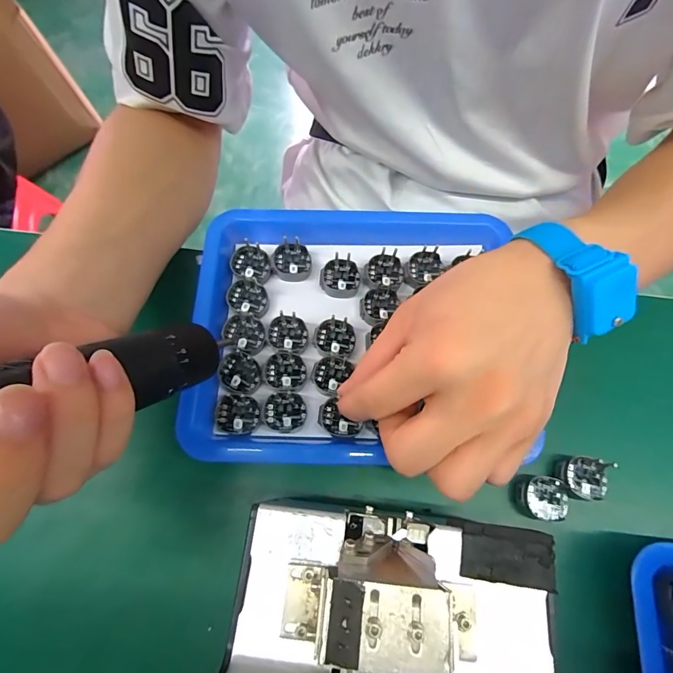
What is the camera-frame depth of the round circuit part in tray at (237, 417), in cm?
24.5
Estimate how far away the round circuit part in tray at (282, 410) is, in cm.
24.6
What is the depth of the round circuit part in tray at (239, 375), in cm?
25.3
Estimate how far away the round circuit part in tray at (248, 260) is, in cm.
27.9
